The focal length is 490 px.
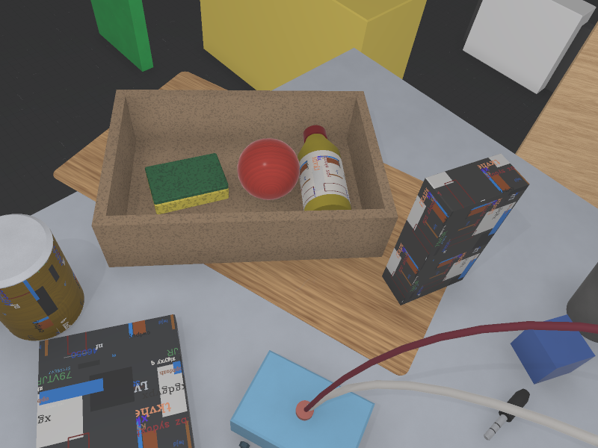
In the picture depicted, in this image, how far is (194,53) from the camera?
7.058 feet

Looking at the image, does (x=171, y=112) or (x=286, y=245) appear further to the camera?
(x=171, y=112)

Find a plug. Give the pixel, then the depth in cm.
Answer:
[516, 399], 46.5 cm

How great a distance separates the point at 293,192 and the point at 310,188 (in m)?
0.057

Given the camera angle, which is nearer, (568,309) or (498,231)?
(568,309)

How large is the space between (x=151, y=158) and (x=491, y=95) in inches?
75.39

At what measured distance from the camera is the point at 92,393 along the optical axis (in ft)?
1.402

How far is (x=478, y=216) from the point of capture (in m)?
0.426

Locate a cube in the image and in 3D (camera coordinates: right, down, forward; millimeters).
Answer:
[551, 352], at (237, 121, 462)

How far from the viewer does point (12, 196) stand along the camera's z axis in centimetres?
161.2

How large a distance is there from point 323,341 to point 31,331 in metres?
0.274

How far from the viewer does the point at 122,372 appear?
1.445 ft

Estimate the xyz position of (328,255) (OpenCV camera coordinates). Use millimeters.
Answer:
(33, 36, 549)

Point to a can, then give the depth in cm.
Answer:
(35, 281), 40.2 cm

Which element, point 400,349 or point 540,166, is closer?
point 400,349

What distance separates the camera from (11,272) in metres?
0.390

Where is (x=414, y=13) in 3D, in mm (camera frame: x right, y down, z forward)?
(370, -676, 1573)

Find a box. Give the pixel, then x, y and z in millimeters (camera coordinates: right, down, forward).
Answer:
(451,225), at (130, 2, 417)

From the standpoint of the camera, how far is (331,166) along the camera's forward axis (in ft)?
1.849

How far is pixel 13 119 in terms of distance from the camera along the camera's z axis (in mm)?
1816

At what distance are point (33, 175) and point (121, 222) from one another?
4.645ft
